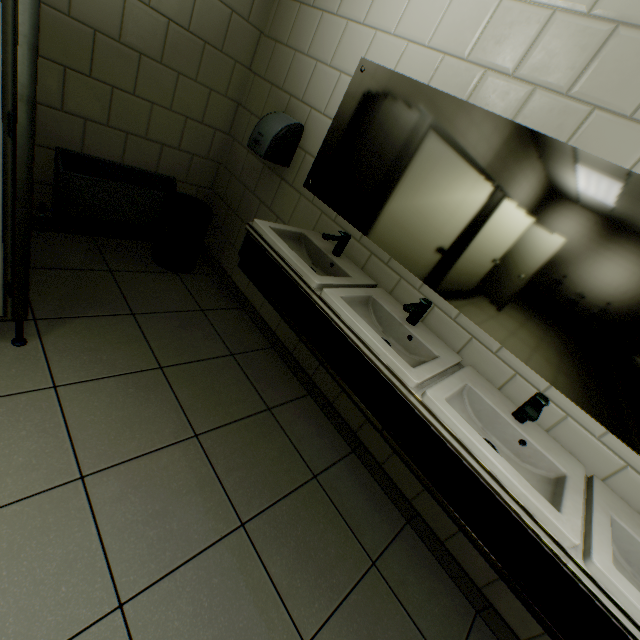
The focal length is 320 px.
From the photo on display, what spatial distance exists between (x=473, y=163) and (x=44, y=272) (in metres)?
2.62

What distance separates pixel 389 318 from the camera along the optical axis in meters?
1.67

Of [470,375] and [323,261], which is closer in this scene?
[470,375]

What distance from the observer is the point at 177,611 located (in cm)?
115

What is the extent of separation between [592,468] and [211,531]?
1644mm

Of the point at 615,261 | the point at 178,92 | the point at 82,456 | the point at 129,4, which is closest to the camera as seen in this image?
the point at 615,261

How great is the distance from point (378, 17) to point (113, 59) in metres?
1.64

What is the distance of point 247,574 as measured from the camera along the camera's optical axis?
134 cm

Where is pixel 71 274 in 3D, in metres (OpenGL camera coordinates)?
(-1.69, 0.31, -2.18)

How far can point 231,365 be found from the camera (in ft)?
7.29

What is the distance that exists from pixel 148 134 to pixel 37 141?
675 mm

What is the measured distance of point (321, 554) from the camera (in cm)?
154

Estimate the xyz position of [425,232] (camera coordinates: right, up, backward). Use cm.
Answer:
(57, 47, -173)

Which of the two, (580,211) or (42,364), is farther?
(42,364)

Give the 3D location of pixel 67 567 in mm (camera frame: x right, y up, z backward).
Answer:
(-875, -857, -1108)

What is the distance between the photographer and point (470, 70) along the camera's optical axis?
1.53 metres

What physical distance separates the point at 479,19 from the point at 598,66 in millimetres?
591

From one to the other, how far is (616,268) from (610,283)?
0.20 ft

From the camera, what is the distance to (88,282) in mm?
2191

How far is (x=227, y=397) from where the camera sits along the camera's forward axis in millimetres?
1994

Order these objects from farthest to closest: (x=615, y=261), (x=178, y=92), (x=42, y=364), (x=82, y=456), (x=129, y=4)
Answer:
(x=178, y=92) → (x=129, y=4) → (x=42, y=364) → (x=82, y=456) → (x=615, y=261)

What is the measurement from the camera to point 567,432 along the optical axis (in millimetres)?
1387

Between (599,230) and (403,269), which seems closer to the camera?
(599,230)
